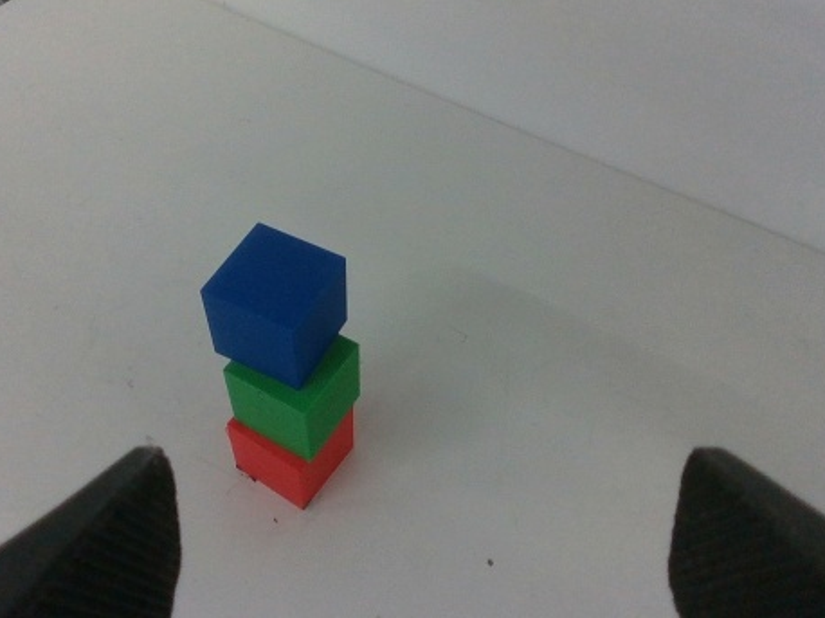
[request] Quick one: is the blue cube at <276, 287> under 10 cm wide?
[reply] yes
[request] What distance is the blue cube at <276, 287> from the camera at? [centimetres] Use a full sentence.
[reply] Along the camera's viewing axis, the blue cube at <276, 287> is 37.2 cm out.
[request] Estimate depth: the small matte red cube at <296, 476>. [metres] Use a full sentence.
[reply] In this image, the depth of the small matte red cube at <296, 476> is roughly 0.434 m.
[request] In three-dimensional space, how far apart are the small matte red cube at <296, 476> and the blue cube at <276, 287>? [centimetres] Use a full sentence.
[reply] The distance of the small matte red cube at <296, 476> from the blue cube at <276, 287> is about 11.8 cm.
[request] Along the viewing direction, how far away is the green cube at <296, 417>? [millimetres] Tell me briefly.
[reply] The depth of the green cube at <296, 417> is 394 mm.
